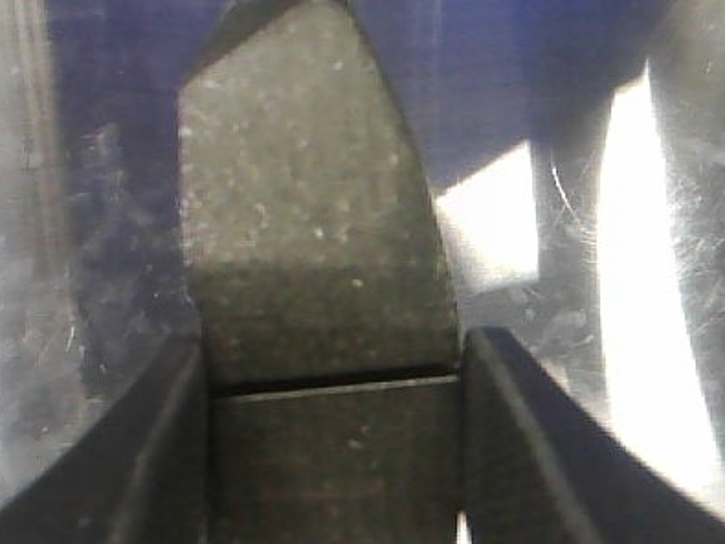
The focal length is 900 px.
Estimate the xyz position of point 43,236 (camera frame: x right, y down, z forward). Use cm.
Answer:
(-10.7, -1.2, 30.1)

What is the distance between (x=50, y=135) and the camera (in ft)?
1.046

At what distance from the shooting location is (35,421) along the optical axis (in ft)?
0.904

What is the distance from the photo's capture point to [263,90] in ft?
0.359

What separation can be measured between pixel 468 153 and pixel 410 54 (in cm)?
5.2

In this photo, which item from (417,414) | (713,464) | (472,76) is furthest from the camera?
(472,76)

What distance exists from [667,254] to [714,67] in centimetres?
10.6

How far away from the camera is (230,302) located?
0.373 feet

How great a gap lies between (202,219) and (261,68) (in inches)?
0.79

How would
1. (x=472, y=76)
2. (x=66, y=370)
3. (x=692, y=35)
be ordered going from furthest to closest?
(x=692, y=35) → (x=472, y=76) → (x=66, y=370)

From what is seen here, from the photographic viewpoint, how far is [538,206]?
34.6 cm

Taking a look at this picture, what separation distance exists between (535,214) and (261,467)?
24.3cm

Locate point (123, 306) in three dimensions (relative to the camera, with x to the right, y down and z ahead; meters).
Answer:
(-0.078, 0.011, 0.296)

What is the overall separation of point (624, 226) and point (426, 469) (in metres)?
0.250

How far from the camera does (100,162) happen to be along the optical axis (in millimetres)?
317

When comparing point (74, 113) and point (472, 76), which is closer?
point (74, 113)

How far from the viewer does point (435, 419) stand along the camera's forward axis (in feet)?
0.393

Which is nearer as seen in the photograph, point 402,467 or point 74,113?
point 402,467

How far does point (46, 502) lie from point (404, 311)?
5.1 cm

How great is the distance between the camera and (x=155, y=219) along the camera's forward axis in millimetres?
312

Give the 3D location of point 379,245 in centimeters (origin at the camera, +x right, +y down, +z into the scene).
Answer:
(0.2, -0.3, 11.3)

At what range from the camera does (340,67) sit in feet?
0.358

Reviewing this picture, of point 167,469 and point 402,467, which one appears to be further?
point 402,467
